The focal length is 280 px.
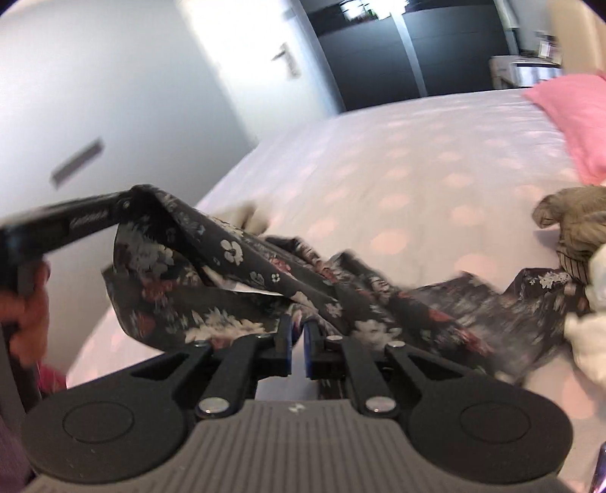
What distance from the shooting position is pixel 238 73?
2308mm

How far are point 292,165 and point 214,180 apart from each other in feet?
4.97

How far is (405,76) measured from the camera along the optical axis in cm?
185.9

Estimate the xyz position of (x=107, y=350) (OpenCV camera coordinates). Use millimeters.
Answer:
(-564, 274, 677)

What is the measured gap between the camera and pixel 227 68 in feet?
7.54

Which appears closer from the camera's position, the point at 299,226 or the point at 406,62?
the point at 299,226

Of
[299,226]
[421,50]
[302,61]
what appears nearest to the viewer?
[299,226]

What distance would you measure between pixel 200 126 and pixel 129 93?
751 millimetres

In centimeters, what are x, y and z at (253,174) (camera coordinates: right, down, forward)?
(-20.0, -38.1, 124.7)

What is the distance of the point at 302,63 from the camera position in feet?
6.76

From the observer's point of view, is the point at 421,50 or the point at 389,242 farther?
the point at 421,50

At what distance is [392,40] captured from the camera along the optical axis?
1681 millimetres

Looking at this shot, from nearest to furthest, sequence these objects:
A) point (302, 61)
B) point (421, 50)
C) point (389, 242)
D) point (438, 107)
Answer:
point (389, 242), point (438, 107), point (421, 50), point (302, 61)

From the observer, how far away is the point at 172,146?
6.643 ft

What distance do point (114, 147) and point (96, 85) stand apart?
55.5cm

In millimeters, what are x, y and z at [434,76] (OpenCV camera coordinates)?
(1106, -1461, 1748)

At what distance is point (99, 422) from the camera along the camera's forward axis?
4.3cm

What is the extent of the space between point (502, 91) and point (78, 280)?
268.8cm

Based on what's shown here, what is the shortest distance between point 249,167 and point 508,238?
1.23 metres

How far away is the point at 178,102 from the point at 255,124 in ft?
2.83

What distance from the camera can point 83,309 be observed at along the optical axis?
1.41 metres

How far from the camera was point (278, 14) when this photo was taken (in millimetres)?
1773

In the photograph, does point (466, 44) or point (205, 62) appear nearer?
point (466, 44)
